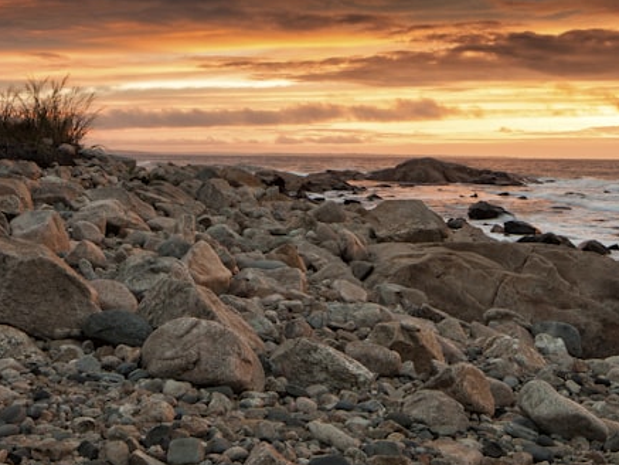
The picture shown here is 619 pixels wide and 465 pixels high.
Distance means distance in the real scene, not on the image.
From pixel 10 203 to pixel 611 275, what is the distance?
6337mm

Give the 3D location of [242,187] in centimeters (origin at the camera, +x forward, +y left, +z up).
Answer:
(1857, 134, 91)

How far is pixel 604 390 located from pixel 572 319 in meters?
2.34

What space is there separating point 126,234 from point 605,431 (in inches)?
212

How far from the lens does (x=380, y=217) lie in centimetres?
1323

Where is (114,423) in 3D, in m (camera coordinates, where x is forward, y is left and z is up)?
(3.98, 0.84, -0.82)

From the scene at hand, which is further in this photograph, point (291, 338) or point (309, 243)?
point (309, 243)

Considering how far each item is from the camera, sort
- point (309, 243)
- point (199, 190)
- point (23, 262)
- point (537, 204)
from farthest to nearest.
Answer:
point (537, 204) → point (199, 190) → point (309, 243) → point (23, 262)

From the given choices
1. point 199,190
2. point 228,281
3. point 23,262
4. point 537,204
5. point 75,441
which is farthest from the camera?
point 537,204

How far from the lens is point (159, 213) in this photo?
40.0 feet

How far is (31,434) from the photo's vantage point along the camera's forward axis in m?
3.82

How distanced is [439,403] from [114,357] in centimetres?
173

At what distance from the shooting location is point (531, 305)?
8.45m

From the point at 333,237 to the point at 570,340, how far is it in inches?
141

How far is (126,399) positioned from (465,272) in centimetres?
515

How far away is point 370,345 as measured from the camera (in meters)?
5.30

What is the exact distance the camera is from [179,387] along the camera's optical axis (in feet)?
14.6

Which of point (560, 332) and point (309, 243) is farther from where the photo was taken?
point (309, 243)

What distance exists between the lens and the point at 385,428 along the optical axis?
429 centimetres

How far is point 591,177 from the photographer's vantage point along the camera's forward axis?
68.0 meters

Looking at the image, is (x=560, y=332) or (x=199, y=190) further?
(x=199, y=190)

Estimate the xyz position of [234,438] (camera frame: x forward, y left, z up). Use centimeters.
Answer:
(394, 32, -89)

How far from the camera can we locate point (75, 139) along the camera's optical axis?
1776cm
